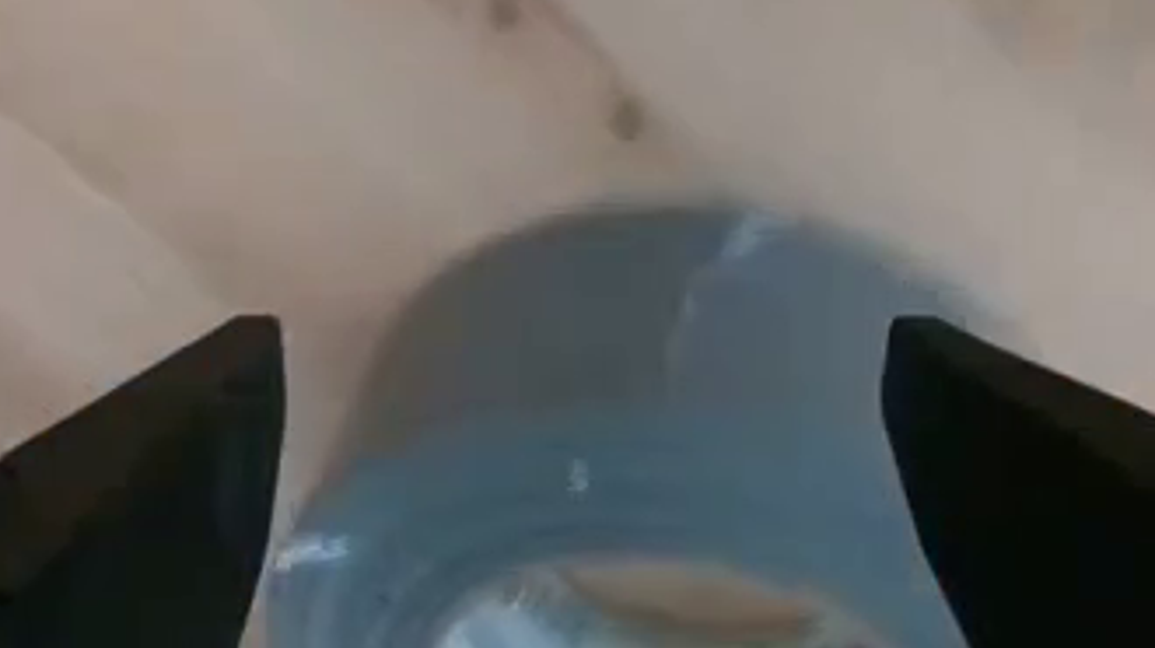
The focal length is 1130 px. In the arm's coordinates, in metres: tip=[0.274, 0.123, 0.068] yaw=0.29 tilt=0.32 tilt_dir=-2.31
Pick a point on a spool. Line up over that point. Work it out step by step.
Spool: at (607, 604)
Spot straight below the gripper: (681, 73)
Offset right in the image ≈ -0.002 m
Offset up in the image ≈ -0.098 m
Image right, in the arm's axes = (cos(yaw), sin(yaw)) = (cos(0.29), sin(0.29)) = (0.958, 0.286)
Image up, in the arm's axes = (-sin(yaw), cos(yaw)) = (-0.286, 0.958)
Move = offset right × image right + offset up × image up = -0.002 × (0.958, 0.286) + (-0.098) × (-0.286, 0.958) = (0.026, -0.094) m
Goal = tip + move = (0.274, 0.123) + (0.026, -0.094) = (0.300, 0.029) m
Length of the move = √(0.026² + (-0.094)²) = 0.098 m
Already lined up (within 0.02 m)? 0.098 ≥ 0.02, so no
